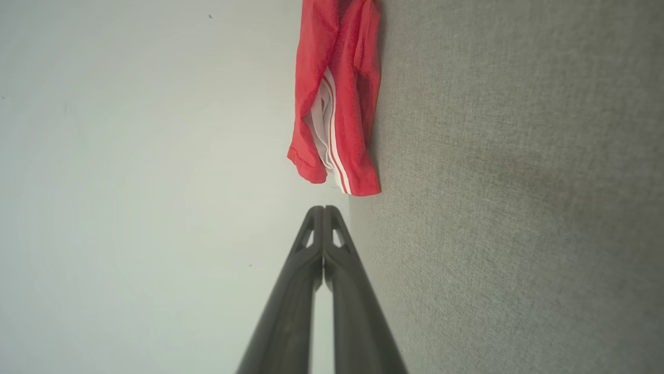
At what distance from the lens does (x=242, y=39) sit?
1.536 ft

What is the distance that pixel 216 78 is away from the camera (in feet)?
1.61

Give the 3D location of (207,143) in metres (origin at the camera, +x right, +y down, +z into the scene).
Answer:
(-0.258, -0.089, 0.537)

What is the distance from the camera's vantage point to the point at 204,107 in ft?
1.68

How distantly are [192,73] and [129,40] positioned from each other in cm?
11.2

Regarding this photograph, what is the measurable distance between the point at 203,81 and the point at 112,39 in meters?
0.16

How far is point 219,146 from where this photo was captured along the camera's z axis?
542mm

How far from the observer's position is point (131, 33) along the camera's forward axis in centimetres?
43.8

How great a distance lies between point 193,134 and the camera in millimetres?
526

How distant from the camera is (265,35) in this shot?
0.47m

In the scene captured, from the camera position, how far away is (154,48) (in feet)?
1.50

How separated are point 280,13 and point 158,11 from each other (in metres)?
0.21

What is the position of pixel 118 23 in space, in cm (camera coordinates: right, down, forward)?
(-36.7, -28.2, 42.9)

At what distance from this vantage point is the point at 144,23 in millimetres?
435

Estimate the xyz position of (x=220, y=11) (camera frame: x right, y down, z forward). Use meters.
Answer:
(-0.194, -0.305, 0.443)
